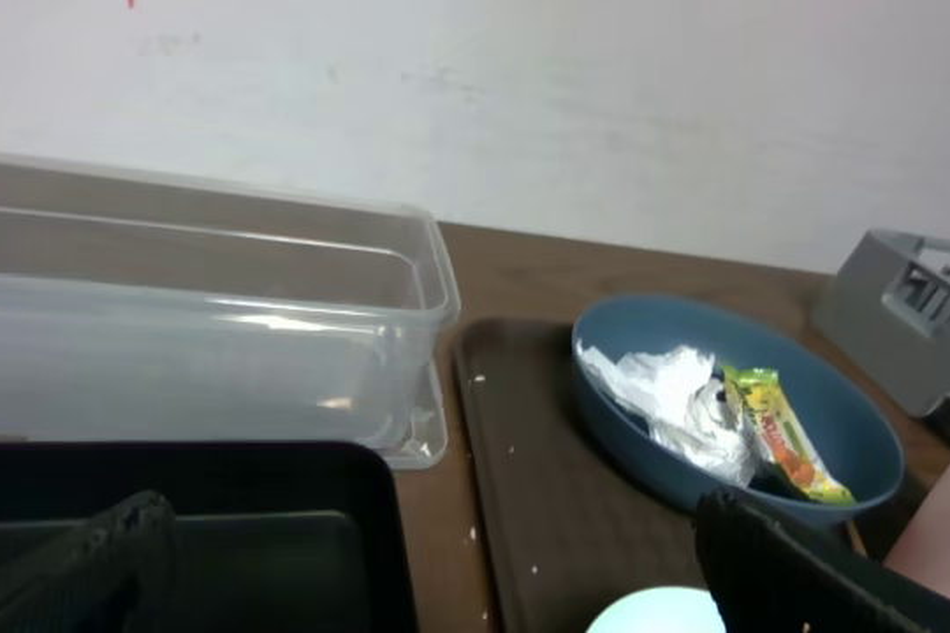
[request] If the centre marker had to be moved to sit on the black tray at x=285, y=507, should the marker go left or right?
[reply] Left.
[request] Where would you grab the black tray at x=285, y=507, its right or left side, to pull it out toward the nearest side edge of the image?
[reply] Left.
